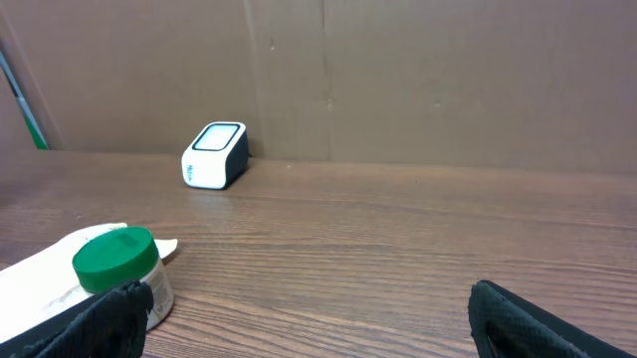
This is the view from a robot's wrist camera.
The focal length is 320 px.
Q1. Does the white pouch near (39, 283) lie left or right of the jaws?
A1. left

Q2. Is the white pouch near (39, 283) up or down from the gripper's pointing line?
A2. down

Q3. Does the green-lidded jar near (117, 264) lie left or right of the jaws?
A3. left

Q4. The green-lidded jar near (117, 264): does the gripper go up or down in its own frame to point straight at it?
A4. down

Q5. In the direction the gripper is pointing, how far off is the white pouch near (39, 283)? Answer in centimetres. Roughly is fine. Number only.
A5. 18

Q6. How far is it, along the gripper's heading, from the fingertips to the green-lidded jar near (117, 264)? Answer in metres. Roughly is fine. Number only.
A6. 0.14

